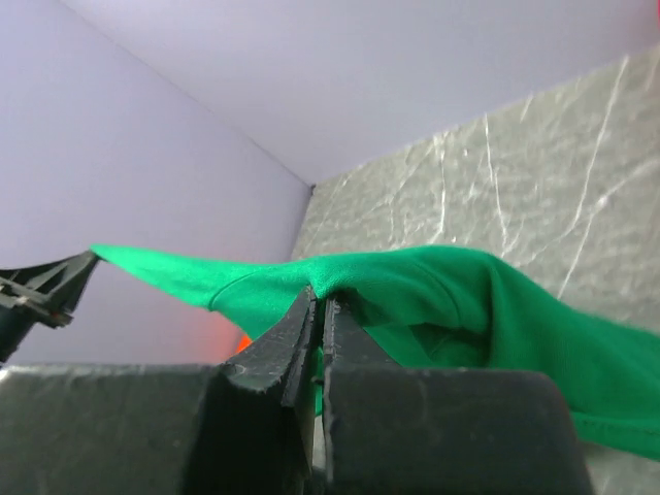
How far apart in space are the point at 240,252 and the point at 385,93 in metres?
0.526

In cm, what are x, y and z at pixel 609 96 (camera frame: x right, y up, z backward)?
(42.4, 23.3, -62.6)

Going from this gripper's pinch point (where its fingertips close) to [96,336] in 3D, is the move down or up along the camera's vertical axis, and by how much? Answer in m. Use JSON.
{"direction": "down", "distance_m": 0.162}

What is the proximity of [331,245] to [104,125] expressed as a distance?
0.562 meters

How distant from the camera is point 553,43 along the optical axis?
0.659 meters

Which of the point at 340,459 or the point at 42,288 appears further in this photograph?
the point at 42,288

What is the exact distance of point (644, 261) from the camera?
1.594ft

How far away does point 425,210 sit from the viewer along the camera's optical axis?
800 millimetres

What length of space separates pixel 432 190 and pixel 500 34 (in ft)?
0.958

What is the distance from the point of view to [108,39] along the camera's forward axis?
2.937 ft

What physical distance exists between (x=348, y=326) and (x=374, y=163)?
0.941 metres

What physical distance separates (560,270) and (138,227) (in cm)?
81.6

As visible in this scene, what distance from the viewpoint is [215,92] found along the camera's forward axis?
0.978 m

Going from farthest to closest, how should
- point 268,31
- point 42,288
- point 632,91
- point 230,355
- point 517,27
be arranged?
point 230,355, point 268,31, point 517,27, point 632,91, point 42,288

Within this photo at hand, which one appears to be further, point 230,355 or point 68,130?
point 230,355

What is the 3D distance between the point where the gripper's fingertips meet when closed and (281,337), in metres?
0.056

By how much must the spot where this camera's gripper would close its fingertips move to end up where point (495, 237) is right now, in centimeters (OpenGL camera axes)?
(25.9, 3.1, -50.4)

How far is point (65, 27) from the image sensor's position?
0.837 meters

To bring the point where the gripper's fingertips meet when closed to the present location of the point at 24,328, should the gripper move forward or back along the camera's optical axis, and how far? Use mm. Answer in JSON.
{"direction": "forward", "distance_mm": 307}

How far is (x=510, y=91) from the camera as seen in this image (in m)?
0.758

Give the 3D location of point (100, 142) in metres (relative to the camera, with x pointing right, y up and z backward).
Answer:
(-0.506, 0.219, -0.854)

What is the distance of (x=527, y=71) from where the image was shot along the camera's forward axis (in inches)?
28.16

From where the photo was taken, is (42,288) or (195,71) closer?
(42,288)

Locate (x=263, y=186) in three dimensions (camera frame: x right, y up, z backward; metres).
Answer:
(-0.208, 0.166, -1.130)

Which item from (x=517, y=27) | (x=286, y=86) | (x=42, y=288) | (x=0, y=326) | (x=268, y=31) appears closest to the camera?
(x=0, y=326)

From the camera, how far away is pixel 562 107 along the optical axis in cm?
68.2

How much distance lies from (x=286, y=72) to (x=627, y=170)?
65.5cm
